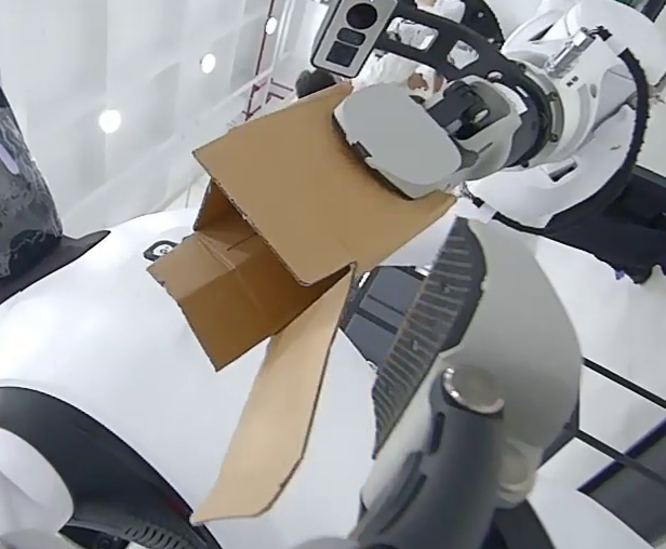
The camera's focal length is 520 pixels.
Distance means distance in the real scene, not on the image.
Query: how far the point at [528, 399] from the point at [651, 406]
Roughly is fine. Tell me briefly.
Result: The distance is about 253 cm.
Query: Of the point at [345, 128] and the point at [492, 452], which is a longer way from the camera? Tell me briefly.
Result: I'd go with the point at [345, 128].
Query: The point at [360, 411] from the point at [345, 128], distance? Roughly is fine. Tell me briefly.
Result: About 27 cm.
Query: Is the point at [638, 66] more in the foreground than the point at [651, 406]?
Result: Yes
Query: how far away is the point at [492, 452] from the point at [638, 66]
Roughly is fine. Tell me briefly.
Result: My estimate is 30 cm.
Query: Depth estimate for the point at [528, 399], please. Roughly is fine. Tell me briefly.
Result: It's about 9 cm away.
